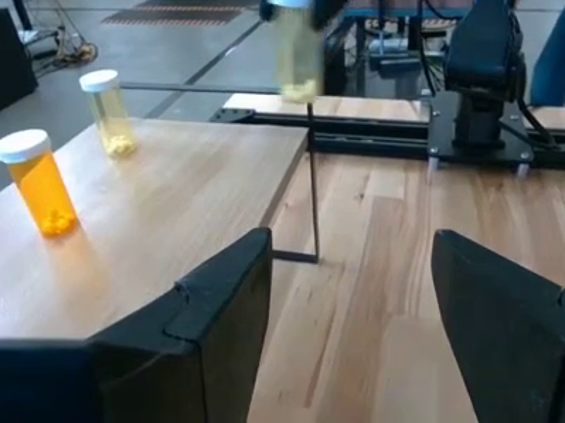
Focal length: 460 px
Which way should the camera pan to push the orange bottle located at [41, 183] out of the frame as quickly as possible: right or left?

right

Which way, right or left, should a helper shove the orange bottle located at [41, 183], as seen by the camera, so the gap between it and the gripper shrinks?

right

